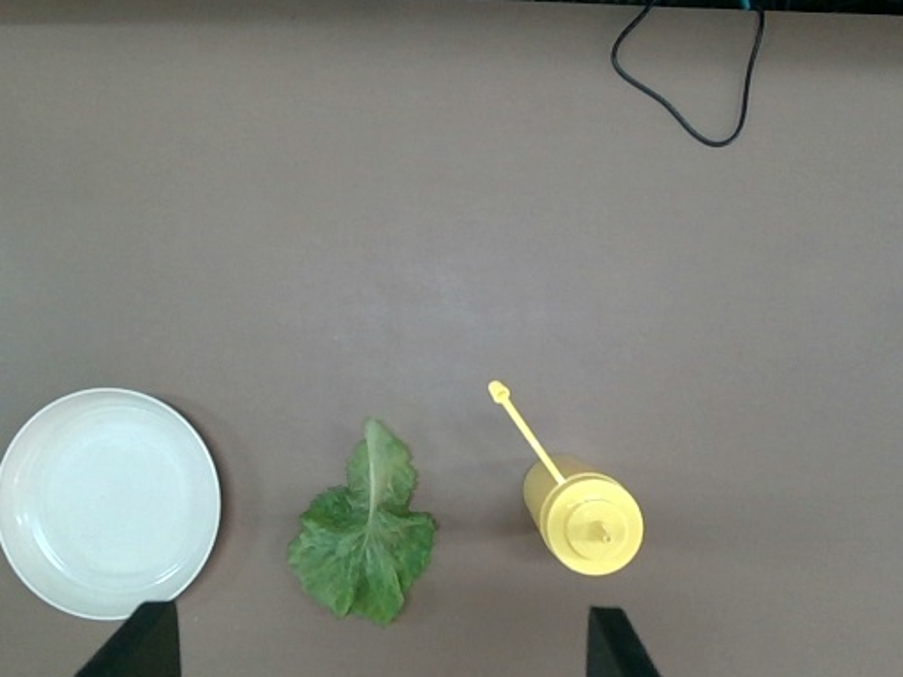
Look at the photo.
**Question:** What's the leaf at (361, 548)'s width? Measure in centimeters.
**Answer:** Something like 11.0 cm.

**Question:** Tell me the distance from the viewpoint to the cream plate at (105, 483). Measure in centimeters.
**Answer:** I'd say 61.0 cm.

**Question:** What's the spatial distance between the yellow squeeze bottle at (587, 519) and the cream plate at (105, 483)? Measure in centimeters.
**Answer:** It's about 42.6 cm.

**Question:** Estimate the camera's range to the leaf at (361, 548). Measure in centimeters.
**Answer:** It's about 58.4 cm away.

